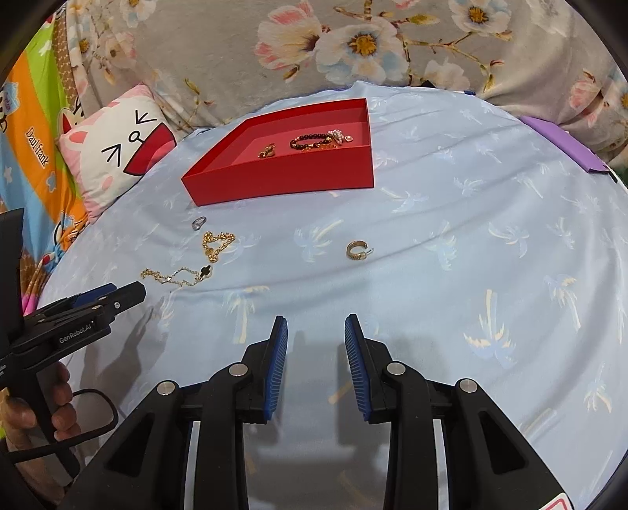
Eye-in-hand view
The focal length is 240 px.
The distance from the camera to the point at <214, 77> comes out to 47.8 cm.
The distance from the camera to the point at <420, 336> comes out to 13.5 cm.
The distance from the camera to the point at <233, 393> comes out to 6.7 cm.
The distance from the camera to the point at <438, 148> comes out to 28.7 cm.
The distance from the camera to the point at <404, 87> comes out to 45.8 cm.
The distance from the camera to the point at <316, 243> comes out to 20.7 cm.
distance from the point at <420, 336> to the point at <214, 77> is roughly 73.7 cm
